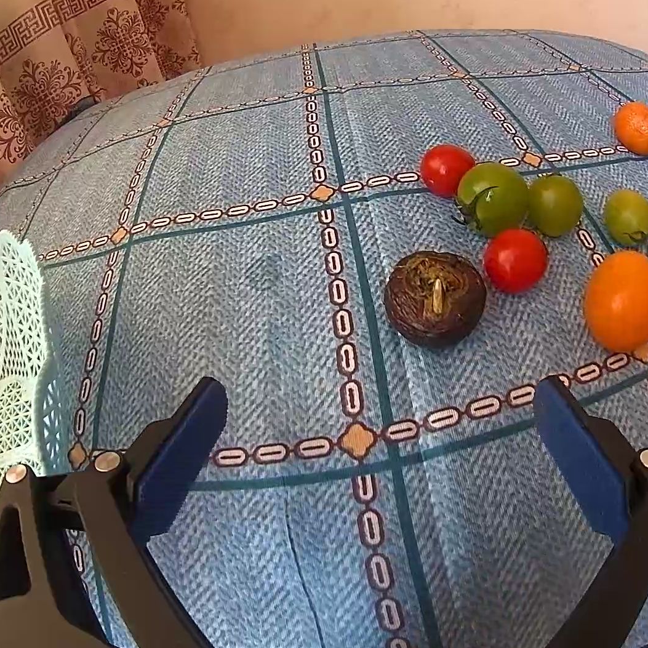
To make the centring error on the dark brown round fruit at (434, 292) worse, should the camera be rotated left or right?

Left.

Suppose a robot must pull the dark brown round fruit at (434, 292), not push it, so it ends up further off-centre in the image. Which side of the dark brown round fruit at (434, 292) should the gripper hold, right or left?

Right.

